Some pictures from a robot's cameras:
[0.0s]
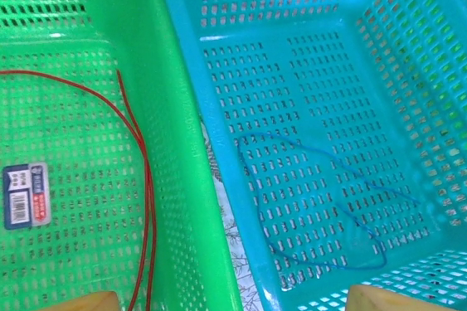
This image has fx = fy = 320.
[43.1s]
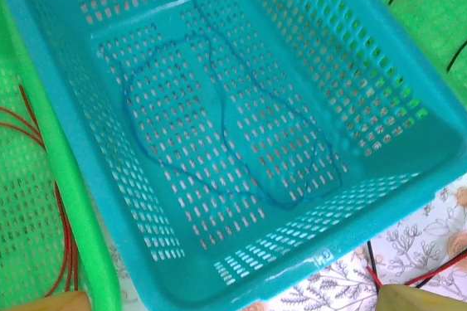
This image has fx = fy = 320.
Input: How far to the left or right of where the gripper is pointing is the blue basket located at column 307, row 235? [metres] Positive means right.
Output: 0.054
